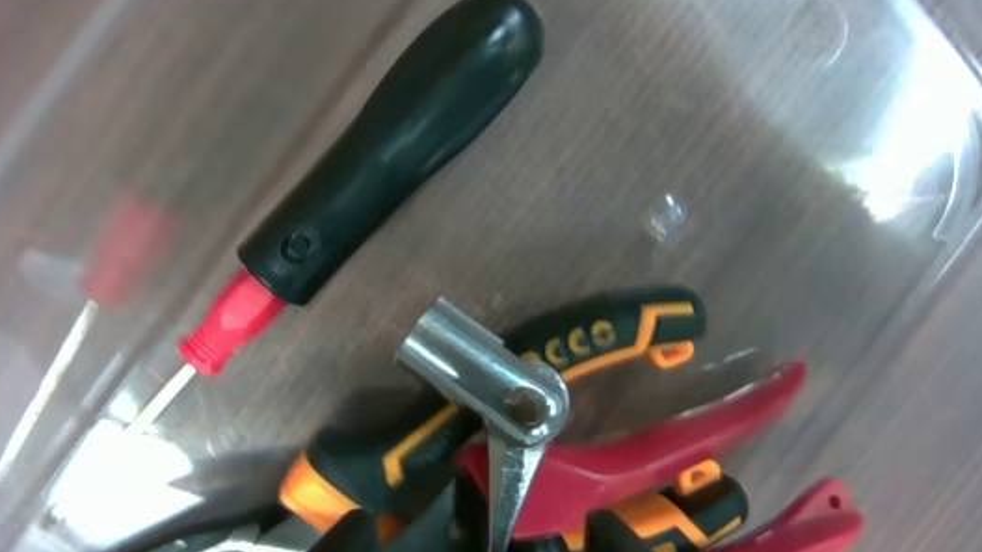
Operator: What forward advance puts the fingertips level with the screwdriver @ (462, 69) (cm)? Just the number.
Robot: 5.6
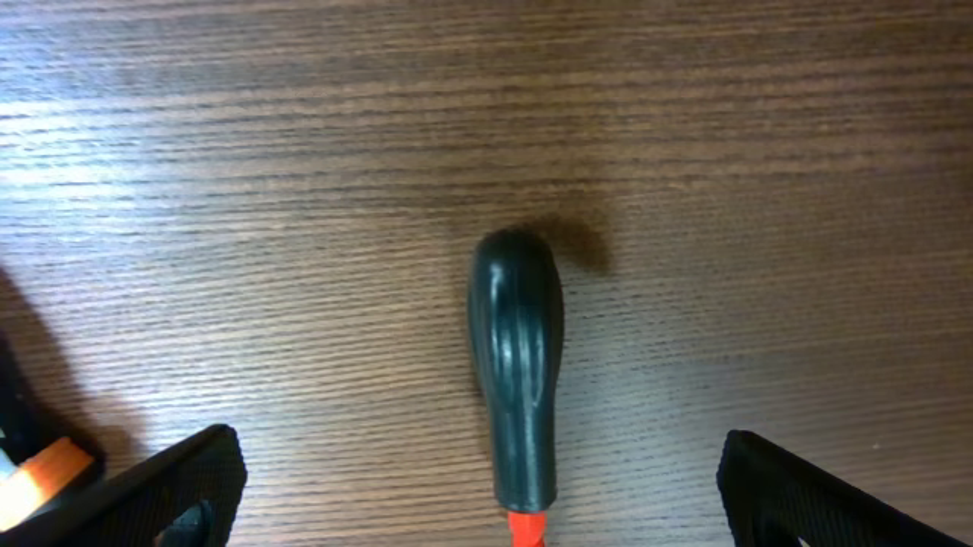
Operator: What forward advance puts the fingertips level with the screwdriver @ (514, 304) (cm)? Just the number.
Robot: 2.7
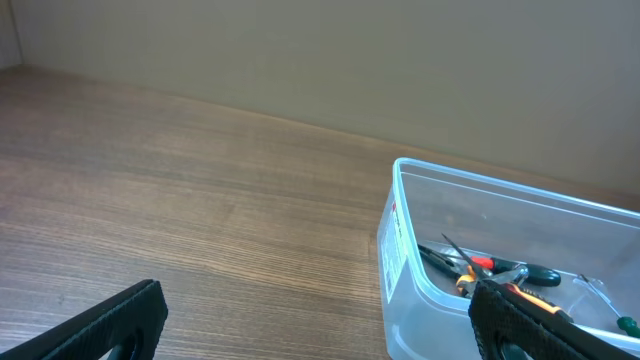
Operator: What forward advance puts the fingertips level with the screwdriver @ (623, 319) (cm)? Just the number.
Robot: 16.9
